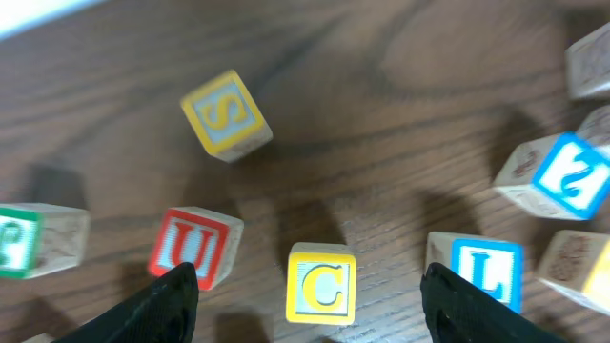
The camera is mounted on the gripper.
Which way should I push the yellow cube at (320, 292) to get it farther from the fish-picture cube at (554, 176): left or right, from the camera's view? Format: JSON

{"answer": "left"}

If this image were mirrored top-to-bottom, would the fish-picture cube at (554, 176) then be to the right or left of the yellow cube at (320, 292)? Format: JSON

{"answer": "right"}

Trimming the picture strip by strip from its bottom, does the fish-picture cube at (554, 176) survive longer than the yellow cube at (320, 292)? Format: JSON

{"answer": "yes"}

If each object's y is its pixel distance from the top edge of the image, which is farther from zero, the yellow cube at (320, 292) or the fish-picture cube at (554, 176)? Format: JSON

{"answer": "the yellow cube"}

